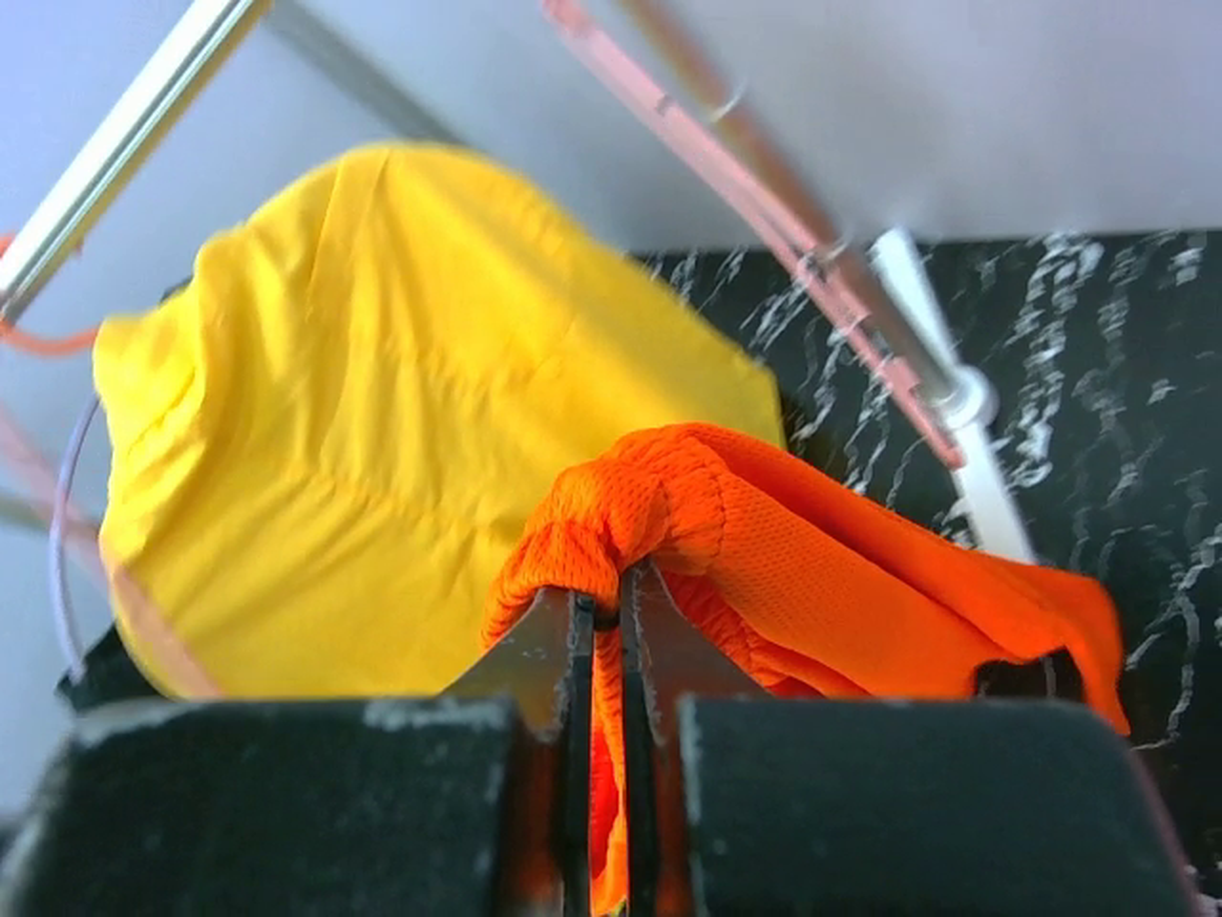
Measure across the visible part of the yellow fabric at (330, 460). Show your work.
True size ~ 38.0 cm
Edge pixels: (148, 594), (615, 252)
Apparent size = sqrt((615 - 148)**2 + (594 - 252)**2) = 579 px
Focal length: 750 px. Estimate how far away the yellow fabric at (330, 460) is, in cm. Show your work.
Distance from the camera = focal length * true size / apparent size = 750 * 38.0 / 579 = 49.2 cm
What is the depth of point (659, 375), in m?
0.57
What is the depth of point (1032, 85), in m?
0.48
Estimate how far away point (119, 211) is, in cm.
61.8
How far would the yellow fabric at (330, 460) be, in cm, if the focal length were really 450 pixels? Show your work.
Distance from the camera = focal length * true size / apparent size = 450 * 38.0 / 579 = 29.5 cm
